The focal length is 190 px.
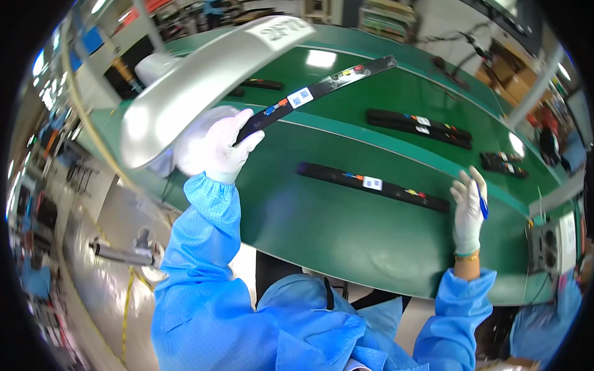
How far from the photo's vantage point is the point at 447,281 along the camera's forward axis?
0.823 feet

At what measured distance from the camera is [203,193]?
28.1 centimetres

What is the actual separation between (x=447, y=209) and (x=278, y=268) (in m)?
0.506

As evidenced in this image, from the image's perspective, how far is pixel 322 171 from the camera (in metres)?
0.384

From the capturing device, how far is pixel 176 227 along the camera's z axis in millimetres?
294

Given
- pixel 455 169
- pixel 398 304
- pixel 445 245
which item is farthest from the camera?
pixel 398 304

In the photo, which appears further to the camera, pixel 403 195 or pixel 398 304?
pixel 398 304

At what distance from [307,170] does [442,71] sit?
0.794m

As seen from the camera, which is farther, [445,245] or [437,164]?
[437,164]

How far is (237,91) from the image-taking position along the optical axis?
51.0cm

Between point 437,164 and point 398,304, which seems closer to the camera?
point 437,164

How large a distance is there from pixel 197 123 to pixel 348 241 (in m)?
0.436

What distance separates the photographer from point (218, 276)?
30.8 centimetres

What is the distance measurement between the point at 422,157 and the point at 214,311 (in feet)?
1.556

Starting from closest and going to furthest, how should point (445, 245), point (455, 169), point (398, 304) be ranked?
1. point (445, 245)
2. point (455, 169)
3. point (398, 304)

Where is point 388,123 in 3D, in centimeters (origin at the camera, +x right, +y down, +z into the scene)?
(22.6, -15.8, 42.7)

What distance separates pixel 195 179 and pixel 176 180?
0.639 ft

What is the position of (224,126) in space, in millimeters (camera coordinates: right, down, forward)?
(-108, -89, 266)

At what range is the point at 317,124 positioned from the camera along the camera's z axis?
1.461 ft

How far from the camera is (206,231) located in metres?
0.297

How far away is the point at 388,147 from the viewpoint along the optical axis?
15.40 inches

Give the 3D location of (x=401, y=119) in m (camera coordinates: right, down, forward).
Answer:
(0.259, -0.169, 0.415)

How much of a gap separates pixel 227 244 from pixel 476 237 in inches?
18.93
